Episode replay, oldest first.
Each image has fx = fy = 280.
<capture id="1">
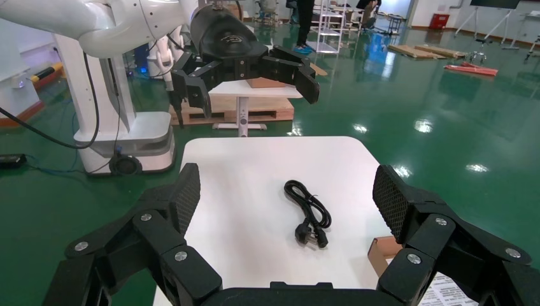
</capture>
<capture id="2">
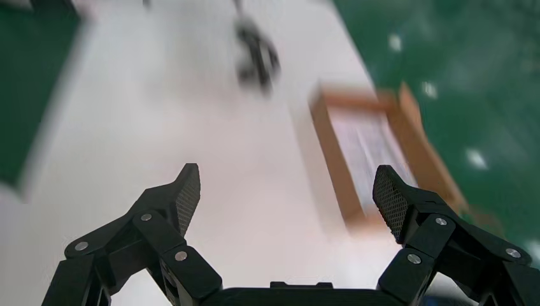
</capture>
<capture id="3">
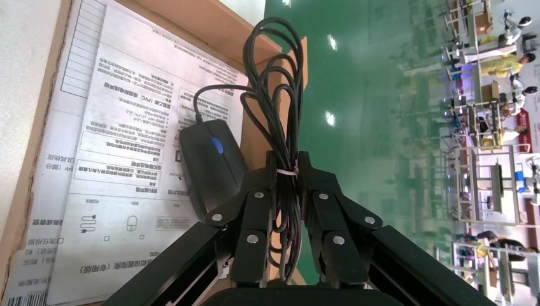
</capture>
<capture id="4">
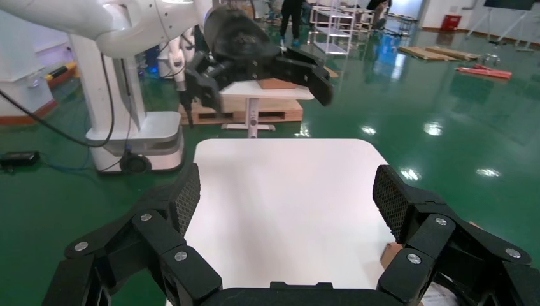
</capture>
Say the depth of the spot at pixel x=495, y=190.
64.7 in
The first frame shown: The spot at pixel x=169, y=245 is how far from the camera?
3.4 in
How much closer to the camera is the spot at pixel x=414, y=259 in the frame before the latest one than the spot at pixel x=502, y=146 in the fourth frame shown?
76.9 in
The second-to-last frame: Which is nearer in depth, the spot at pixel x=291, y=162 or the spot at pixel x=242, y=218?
the spot at pixel x=242, y=218
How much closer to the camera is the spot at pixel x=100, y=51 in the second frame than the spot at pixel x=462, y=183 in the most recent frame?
48.0 in
